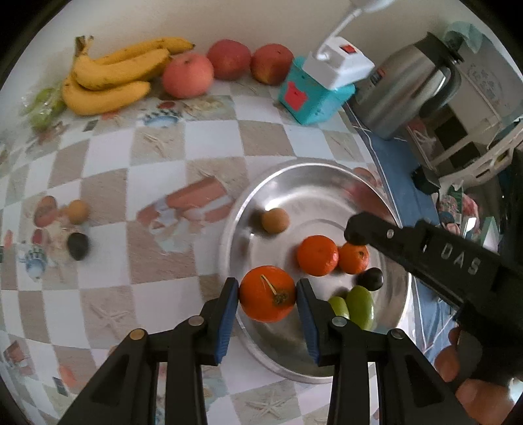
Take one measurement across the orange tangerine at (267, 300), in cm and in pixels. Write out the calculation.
True span ≈ 3.6 cm
Edge pixels: (267, 265), (267, 323)
Span in the image = 323 − 265 = 58 px
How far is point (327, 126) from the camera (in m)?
0.29
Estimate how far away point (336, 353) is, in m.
0.06
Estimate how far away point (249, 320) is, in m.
0.16
